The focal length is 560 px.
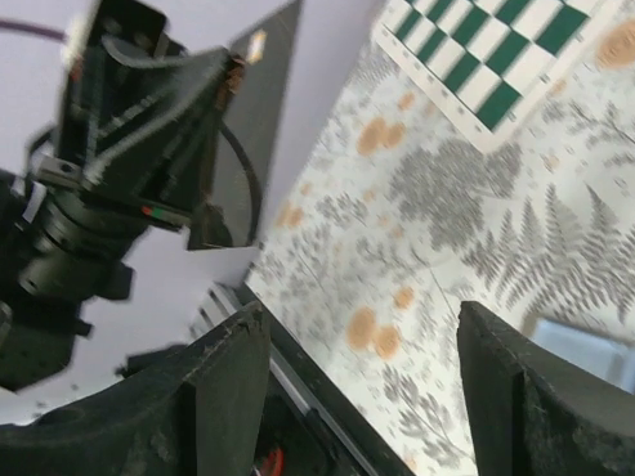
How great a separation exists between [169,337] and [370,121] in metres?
0.422

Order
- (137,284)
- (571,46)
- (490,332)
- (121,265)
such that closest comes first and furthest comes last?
1. (490,332)
2. (121,265)
3. (571,46)
4. (137,284)

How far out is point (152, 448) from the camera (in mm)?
72

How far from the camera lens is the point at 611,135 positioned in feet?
1.150

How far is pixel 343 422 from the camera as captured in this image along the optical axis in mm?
468

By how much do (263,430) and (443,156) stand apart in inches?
11.80

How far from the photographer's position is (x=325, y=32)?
2.499 feet

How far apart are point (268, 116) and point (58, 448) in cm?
18.9

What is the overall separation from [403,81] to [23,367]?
43.2 cm

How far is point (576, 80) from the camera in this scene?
39.2 centimetres

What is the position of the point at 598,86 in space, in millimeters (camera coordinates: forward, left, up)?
(374, -196, 106)

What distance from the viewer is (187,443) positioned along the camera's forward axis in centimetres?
8.5

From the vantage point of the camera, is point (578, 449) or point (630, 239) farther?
point (630, 239)

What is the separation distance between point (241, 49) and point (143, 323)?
0.631m

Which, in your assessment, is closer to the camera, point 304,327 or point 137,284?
point 304,327

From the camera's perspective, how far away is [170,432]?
7.9 cm

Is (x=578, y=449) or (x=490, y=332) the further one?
(x=490, y=332)

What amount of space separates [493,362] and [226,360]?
0.052 metres

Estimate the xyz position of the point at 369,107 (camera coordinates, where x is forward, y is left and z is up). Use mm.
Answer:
(629, -59, 147)

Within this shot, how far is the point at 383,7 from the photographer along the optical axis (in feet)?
2.292

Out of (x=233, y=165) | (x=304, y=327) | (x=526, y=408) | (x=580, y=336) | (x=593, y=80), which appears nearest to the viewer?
(x=526, y=408)

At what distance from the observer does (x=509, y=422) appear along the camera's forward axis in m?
0.094

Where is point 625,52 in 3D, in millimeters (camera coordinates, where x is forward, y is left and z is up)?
(365, -211, 128)
